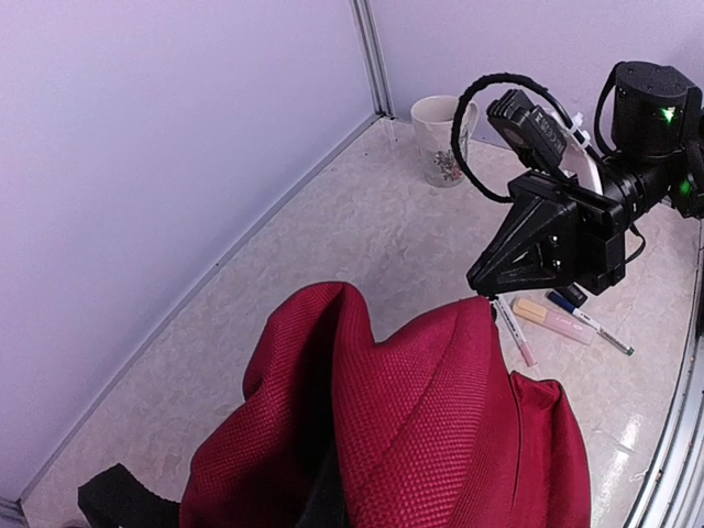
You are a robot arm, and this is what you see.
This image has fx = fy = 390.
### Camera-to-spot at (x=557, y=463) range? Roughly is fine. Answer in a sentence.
The spot at (x=557, y=463) is at a depth of 18 cm.

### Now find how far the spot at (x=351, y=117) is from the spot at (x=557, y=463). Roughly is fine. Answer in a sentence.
The straight-line distance between the spot at (x=557, y=463) and the spot at (x=351, y=117) is 80 cm.

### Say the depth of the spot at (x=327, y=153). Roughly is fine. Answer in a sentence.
Seen from the camera, the spot at (x=327, y=153) lies at a depth of 82 cm.

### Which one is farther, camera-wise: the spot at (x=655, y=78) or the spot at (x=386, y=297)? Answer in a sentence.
Ranking the spot at (x=655, y=78) and the spot at (x=386, y=297) by depth, the farther comes out as the spot at (x=386, y=297).

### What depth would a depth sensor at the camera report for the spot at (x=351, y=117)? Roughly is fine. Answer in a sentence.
From the lens, the spot at (x=351, y=117) is about 84 cm away.

